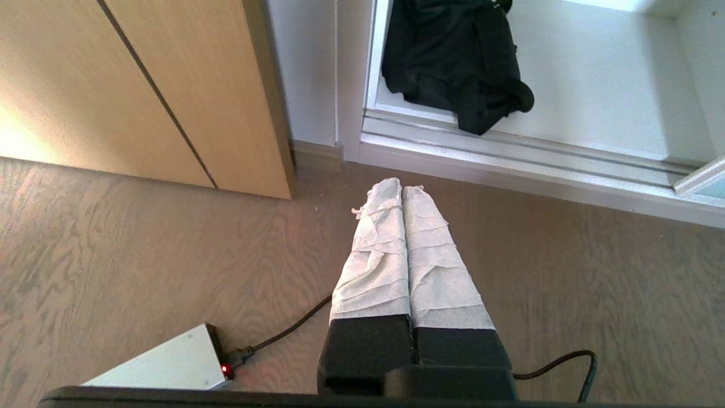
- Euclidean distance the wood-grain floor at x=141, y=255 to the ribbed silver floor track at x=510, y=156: 31 inches
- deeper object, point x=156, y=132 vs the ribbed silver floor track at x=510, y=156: The ribbed silver floor track at x=510, y=156
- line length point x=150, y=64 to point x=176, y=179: 13 inches
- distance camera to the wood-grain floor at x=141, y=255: 28 inches
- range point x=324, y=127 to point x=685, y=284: 33 inches
